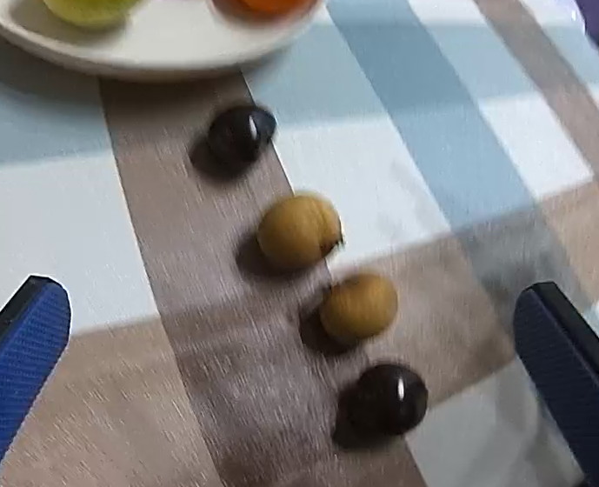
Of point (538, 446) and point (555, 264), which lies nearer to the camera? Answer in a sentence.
Of point (538, 446) and point (555, 264), the lower depth value goes to point (538, 446).
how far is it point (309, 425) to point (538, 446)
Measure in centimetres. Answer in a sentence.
The actual distance between point (309, 425) and point (538, 446) is close to 10.2 cm.
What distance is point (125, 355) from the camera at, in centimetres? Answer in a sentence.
The scene depth at point (125, 355) is 16.2 cm.
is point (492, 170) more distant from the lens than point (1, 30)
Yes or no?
Yes
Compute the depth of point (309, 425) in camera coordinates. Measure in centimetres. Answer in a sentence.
The range from the camera to point (309, 425) is 17.3 cm.
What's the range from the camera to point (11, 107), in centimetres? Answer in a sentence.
Along the camera's viewing axis, point (11, 107) is 18.2 cm out.
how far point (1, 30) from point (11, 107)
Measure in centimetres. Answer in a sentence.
In the real scene, point (1, 30) and point (11, 107) are separated by 3.0 cm, point to point.
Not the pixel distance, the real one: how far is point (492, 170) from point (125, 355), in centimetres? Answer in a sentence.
The estimated distance from point (125, 355) to point (492, 170) is 19.7 cm.
